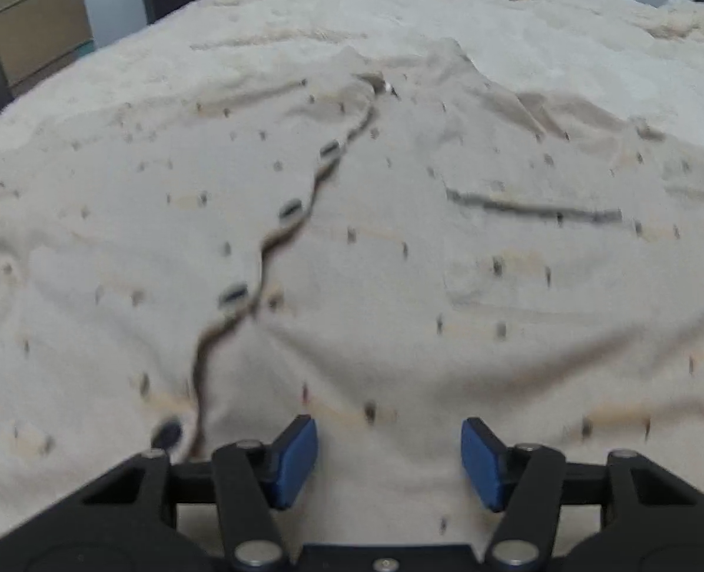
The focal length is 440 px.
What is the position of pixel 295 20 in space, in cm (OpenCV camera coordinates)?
(-11.7, -50.6, 71.8)

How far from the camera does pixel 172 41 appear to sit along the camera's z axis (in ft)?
2.471

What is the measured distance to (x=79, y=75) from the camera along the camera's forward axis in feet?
2.367

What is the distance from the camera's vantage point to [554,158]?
12.28 inches

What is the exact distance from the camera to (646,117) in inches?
15.66

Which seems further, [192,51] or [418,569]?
[192,51]

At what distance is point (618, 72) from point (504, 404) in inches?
23.85

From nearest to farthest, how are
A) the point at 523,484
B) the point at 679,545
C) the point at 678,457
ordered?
the point at 679,545 < the point at 523,484 < the point at 678,457

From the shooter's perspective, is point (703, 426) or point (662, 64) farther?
point (662, 64)

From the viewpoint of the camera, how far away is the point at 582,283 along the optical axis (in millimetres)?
221

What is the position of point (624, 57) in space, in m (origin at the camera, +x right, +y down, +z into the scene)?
(0.454, -0.413, 0.573)

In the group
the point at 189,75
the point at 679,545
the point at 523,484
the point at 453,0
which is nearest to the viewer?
the point at 679,545

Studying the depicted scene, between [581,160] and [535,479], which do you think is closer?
[535,479]

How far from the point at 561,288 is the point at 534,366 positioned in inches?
2.35

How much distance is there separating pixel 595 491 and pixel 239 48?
729 millimetres

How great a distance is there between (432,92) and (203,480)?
1.342 feet

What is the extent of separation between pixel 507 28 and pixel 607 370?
72.2 cm

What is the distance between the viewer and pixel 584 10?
0.832 metres

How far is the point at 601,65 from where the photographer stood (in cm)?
53.1

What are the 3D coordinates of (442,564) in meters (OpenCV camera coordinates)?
(0.012, 0.039, 0.051)

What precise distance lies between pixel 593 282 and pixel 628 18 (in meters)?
1.107

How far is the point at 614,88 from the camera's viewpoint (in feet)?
1.503

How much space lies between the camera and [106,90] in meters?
0.591
